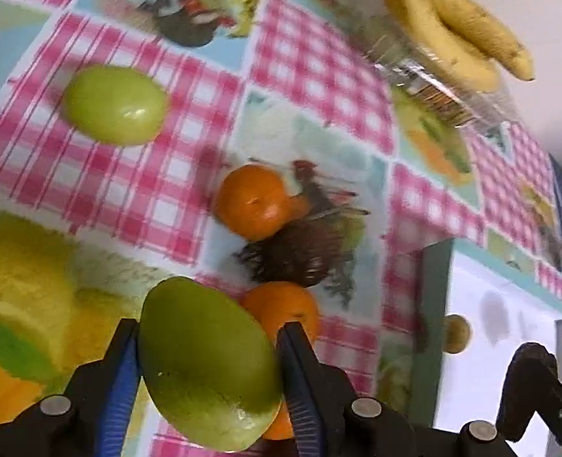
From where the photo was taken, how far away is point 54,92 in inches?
6.88

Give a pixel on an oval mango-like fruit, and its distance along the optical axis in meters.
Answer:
[209, 363], 0.094 meters

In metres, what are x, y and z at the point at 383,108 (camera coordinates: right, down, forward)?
(0.084, -0.093, 0.304)

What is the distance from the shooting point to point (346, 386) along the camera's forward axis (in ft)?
0.282

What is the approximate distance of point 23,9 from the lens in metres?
0.175

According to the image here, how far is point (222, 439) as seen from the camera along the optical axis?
0.096 meters

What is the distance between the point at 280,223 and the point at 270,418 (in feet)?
0.358

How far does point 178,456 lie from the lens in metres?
0.156

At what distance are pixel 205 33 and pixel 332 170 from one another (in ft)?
0.399

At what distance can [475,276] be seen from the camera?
0.998 feet

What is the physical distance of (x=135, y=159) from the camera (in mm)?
189

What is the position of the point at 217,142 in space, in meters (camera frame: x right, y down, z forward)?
(-0.035, -0.048, 0.217)

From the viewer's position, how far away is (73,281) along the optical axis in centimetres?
15.6

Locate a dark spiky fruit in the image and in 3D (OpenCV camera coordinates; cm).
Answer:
(290, 255), at (0.5, 1.3, 19.4)

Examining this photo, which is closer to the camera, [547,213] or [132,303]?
[132,303]

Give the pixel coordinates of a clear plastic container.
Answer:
(427,70)

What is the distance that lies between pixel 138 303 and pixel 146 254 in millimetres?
23

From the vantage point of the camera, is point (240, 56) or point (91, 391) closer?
point (91, 391)

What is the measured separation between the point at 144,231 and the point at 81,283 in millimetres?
39

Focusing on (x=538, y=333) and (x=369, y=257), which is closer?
(x=369, y=257)
